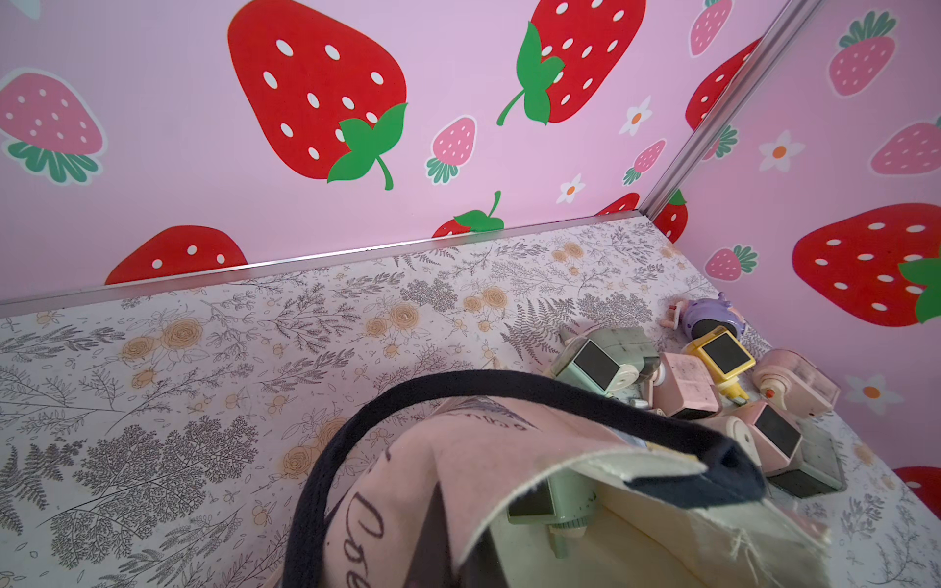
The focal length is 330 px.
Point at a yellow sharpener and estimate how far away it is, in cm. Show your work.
Location: (717, 348)
Opposite edges: (712, 378), (744, 348)
Span in the image = sqrt((744 - 712)^2 + (378 - 348)^2) = 44 px
True span ≈ 5.5 cm
Depth = focal length * true span / span in the image = 330 * 5.5 / 44 = 41.2 cm
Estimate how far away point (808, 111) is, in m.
0.522
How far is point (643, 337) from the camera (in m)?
0.439
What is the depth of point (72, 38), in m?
0.242
